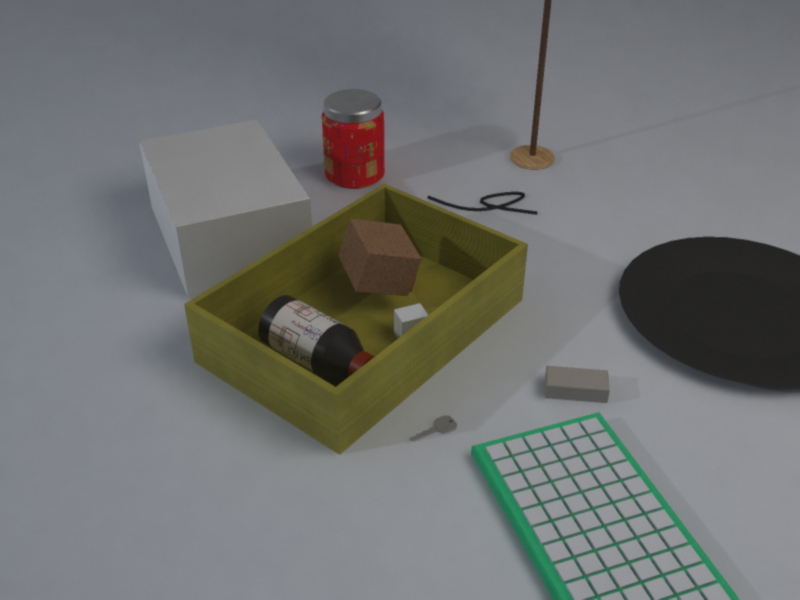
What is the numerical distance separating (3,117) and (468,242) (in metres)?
0.789

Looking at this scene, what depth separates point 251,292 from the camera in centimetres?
94.5

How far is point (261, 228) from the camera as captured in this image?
0.997m

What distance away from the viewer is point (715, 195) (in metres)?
1.191

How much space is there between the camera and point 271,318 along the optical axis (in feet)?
2.965

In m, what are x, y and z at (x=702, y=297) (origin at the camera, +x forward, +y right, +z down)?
(1.009, 0.335, -0.003)

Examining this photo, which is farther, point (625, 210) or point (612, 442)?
point (625, 210)

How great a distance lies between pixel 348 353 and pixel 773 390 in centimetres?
41.9

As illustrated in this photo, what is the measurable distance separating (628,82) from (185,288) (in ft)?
2.731

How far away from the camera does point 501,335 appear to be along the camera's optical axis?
3.159 feet

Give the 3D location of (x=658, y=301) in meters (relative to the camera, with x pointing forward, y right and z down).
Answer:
(0.997, 0.283, 0.002)

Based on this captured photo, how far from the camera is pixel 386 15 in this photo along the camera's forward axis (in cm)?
171.0

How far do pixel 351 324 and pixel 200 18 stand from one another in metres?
0.964

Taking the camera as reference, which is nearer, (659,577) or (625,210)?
(659,577)

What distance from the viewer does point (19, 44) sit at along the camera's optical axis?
1596 millimetres

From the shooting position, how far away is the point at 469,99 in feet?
4.662

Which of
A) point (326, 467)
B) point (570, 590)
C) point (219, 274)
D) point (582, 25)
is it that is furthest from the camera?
point (582, 25)
